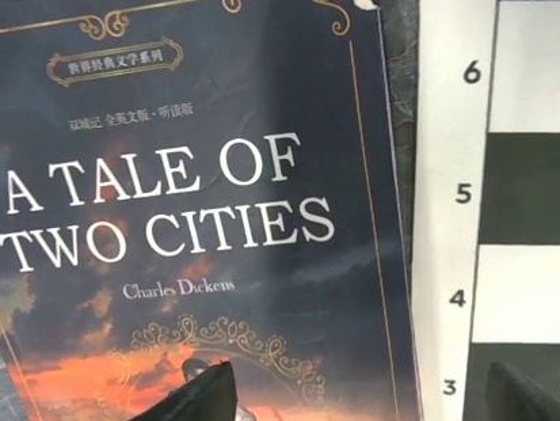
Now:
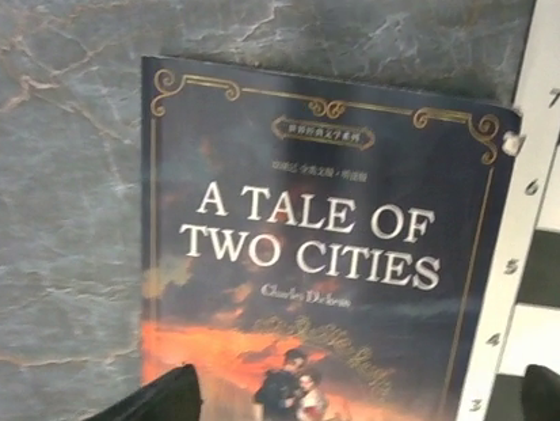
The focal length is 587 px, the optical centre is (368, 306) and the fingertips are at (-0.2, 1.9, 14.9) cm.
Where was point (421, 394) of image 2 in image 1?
[365, 384]
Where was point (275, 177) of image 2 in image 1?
[80, 141]
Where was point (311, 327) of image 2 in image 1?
[200, 327]
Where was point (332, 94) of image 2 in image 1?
[105, 2]
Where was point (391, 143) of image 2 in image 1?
[205, 48]
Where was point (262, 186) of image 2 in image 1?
[69, 159]
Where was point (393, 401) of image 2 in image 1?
[335, 399]
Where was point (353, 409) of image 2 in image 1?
[289, 419]
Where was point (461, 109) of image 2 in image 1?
out of view
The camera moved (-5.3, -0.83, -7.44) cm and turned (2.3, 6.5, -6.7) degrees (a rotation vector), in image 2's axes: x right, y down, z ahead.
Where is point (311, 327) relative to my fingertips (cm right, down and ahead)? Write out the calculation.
Same point in image 1: (200, 327)
Lens distortion: small
Corrected for the turn = (200, 327) rotated by (-2.3, -6.5, 6.7) degrees = (122, 327)
Parallax in x = 122 - 311 = -189 px
Pixels from centre = 122 - 368 = -246 px
Depth = (focal length · move right - pixels from centre · move ahead) / parallax = (587 · (-5.3) - (-246) · (-7.44)) / (-189) = (-3111.1 - 1830.24) / (-189) = -4941.34 / (-189) = 26.1 cm
Right of the camera = (x - centre x) · depth / focal length = (311 - 368) · 26.1 / 587 = -2.5 cm
Down from the camera = (y - centre y) · depth / focal length = (327 - 306) · 26.1 / 587 = 0.9 cm
Offset = (right, down, depth) - fingertips = (-2.5, 0.9, 26.1) - (-0.2, 1.9, 14.9) = (-2.3, -1.0, 11.2) cm
Between the fingers? no
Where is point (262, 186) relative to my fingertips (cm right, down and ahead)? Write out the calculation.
Same point in image 1: (69, 159)
Lens distortion: small
Corrected for the turn = (69, 159) rotated by (-2.3, -6.5, 6.7) degrees = (3, 135)
Parallax in x = 3 - 262 = -259 px
Pixels from centre = 3 - 368 = -365 px
Depth = (focal length · move right - pixels from centre · move ahead) / parallax = (587 · (-5.3) - (-365) · (-7.44)) / (-259) = (-3111.1 - 2715.6) / (-259) = -5826.7 / (-259) = 22.5 cm
Right of the camera = (x - centre x) · depth / focal length = (262 - 368) · 22.5 / 587 = -4.1 cm
Down from the camera = (y - centre y) · depth / focal length = (186 - 306) · 22.5 / 587 = -4.6 cm
Offset = (right, down, depth) - fingertips = (-4.1, -4.6, 22.5) - (-0.2, 1.9, 14.9) = (-3.9, -6.5, 7.6) cm
Between the fingers? no
